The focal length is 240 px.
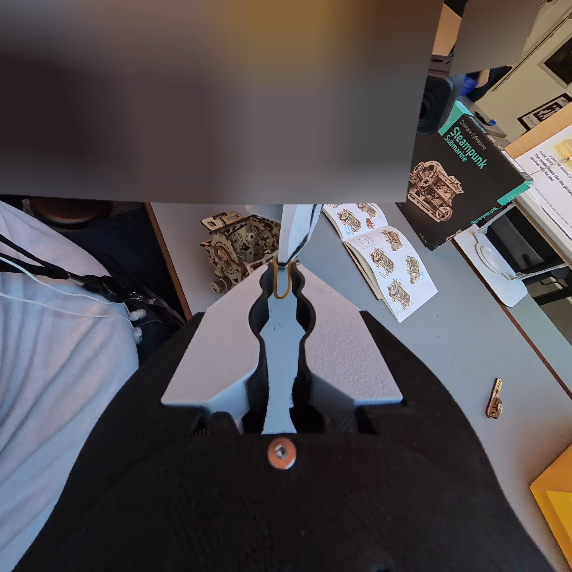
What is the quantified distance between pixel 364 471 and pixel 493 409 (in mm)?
429

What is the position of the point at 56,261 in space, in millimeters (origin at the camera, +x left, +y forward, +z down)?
(209, 218, -22)

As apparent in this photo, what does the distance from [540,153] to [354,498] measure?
656 mm

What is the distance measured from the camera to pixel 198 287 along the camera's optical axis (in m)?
0.25

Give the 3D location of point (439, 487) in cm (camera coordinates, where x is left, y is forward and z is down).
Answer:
(-2.9, 4.5, 3.8)

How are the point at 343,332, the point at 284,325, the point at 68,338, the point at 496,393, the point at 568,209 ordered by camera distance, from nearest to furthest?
the point at 343,332 → the point at 68,338 → the point at 284,325 → the point at 496,393 → the point at 568,209

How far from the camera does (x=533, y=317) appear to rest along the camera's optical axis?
0.54 metres

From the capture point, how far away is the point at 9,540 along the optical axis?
0.489 feet

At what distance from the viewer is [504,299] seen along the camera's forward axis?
518 mm

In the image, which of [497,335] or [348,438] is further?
[497,335]

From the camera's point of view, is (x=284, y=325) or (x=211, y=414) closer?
(x=211, y=414)

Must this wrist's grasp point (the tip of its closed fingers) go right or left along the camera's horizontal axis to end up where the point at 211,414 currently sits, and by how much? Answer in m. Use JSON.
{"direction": "left", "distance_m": 0.018}

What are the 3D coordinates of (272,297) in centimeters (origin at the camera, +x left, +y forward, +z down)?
(1.6, 28.4, 1.4)

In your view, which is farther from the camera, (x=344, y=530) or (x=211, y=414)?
(x=211, y=414)

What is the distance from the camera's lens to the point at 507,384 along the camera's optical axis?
1.289ft

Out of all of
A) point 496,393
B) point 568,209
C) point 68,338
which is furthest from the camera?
point 568,209

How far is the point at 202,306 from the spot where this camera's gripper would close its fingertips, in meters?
0.13

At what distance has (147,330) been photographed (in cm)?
31.0

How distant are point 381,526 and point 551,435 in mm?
562

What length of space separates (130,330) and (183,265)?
9.0 centimetres

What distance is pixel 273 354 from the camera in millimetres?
252

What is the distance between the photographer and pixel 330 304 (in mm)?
99

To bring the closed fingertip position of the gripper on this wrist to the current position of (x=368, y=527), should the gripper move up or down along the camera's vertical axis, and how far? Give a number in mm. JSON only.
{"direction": "down", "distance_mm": 54}

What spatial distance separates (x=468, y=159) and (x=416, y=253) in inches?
6.67

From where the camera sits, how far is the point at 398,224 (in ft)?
1.60

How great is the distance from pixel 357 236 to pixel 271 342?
245 mm

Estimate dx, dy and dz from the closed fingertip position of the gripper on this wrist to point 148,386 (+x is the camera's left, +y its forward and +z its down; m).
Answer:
(0.037, -0.085, 0.041)
